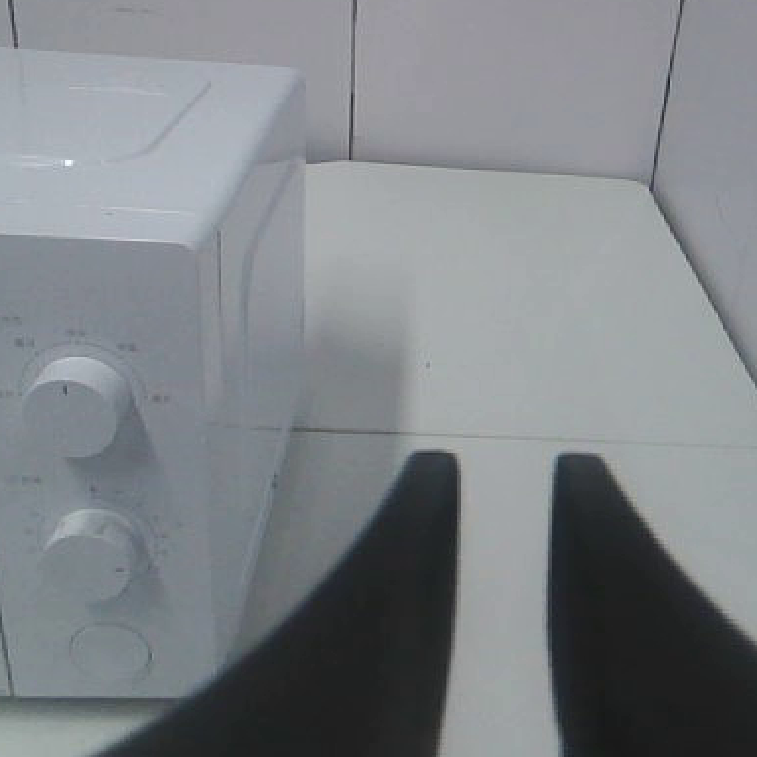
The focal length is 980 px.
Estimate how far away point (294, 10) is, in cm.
104.3
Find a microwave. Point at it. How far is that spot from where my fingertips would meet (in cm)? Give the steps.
Where the fingertips would meet: pixel (513, 522), depth ≈ 12.0 cm
Microwave: pixel (79, 422), depth ≈ 38.0 cm
Ahead = object depth − fingertip depth = 38.0 − 12.0 = 26.0 cm
Right of the fingertips ≈ -16.5 cm
Down from the fingertips ≈ 2.9 cm
Distance = √(ahead² + right² + down²) = √(26.0² + (-16.5)² + 2.9²) = 30.9 cm
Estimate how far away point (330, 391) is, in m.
0.733
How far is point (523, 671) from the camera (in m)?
0.513
